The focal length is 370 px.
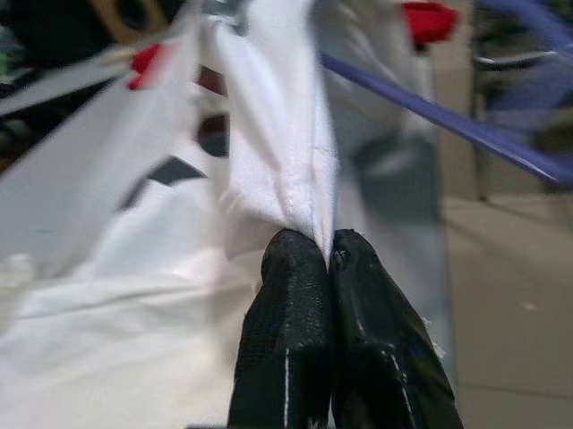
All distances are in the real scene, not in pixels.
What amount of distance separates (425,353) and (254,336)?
29mm

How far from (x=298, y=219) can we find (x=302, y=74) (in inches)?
2.12

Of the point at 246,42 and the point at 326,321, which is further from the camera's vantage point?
the point at 246,42

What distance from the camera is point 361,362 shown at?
0.191 feet

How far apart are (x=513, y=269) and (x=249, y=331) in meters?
0.996

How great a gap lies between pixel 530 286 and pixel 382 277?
97.1 cm

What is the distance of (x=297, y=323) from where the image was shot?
60 mm

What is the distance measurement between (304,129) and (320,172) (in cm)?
1.8

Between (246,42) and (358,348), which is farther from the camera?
(246,42)

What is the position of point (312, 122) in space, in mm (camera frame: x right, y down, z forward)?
(7, -26, 103)

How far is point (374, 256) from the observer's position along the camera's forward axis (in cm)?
7.7

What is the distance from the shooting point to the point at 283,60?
12.0cm

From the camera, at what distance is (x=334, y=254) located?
0.078 metres

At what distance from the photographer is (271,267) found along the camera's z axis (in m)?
0.074

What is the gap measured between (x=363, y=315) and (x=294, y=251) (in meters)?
0.020

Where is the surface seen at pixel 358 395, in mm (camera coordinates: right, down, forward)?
(12, 30, 59)

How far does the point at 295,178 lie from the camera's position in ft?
0.301

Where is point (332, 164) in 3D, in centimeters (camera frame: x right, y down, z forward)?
(1.2, -1.3, 9.4)

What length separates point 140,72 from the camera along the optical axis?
28.95 inches

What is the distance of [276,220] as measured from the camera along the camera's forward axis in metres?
0.090
